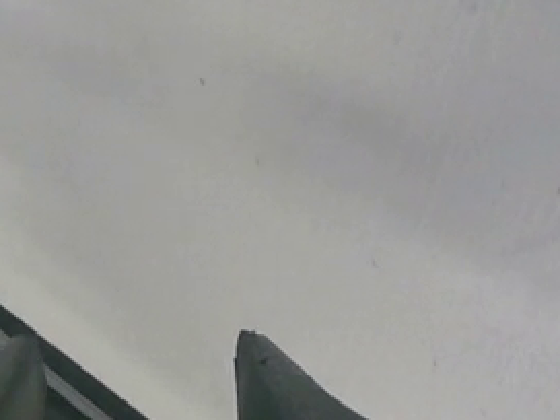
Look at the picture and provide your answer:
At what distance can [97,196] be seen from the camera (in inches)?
14.02

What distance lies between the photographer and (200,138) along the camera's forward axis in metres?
0.32

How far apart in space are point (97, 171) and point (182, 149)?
5.1cm

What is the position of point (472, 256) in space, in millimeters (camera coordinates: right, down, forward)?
(60, 15, 270)

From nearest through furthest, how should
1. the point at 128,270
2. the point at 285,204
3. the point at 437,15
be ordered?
the point at 437,15 → the point at 285,204 → the point at 128,270

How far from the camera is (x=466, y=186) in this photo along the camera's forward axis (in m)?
0.27

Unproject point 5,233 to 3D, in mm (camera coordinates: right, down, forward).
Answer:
(-143, 12, 402)

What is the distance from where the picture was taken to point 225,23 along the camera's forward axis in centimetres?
29.6

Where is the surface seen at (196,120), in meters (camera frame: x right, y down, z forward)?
(-0.033, -0.035, 0.315)

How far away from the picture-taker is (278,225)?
0.31 m

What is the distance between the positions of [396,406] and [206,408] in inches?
3.66

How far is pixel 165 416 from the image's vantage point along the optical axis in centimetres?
37.1

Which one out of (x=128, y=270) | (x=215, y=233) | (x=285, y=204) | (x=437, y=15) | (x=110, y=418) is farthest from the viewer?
(x=110, y=418)

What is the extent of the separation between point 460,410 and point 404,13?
0.443 ft

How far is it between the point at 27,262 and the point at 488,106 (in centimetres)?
24.4

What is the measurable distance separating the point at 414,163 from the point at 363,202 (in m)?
0.02

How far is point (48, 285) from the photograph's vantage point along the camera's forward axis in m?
0.39

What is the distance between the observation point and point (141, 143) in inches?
13.14

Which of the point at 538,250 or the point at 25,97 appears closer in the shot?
the point at 538,250

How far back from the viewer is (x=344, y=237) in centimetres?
29.4

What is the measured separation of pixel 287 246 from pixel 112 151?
0.09 m

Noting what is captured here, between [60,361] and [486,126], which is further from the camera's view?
[60,361]
